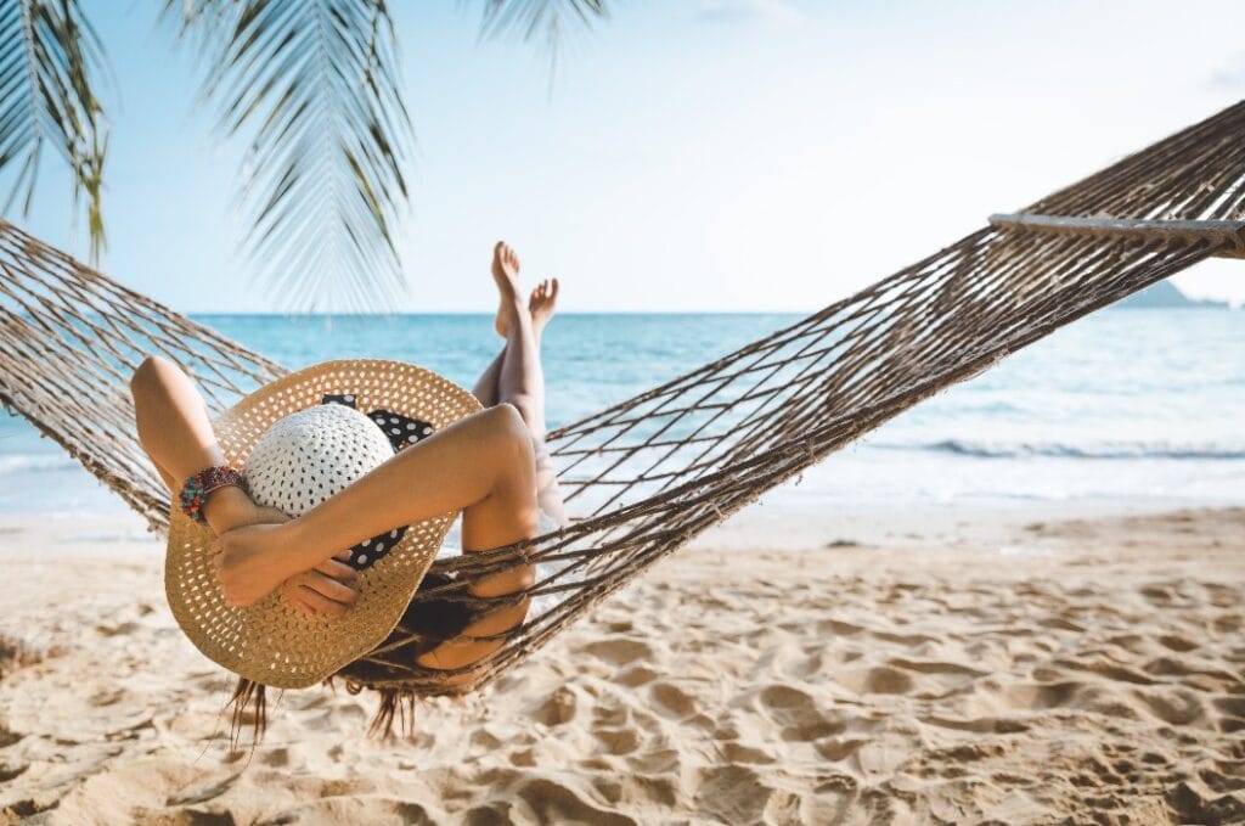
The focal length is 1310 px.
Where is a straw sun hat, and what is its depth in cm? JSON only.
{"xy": [297, 478], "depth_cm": 163.0}
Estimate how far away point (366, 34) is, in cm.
201.3
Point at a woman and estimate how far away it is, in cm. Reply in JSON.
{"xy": [366, 507], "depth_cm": 155.7}
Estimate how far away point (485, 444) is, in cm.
161.4
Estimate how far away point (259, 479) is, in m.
1.650
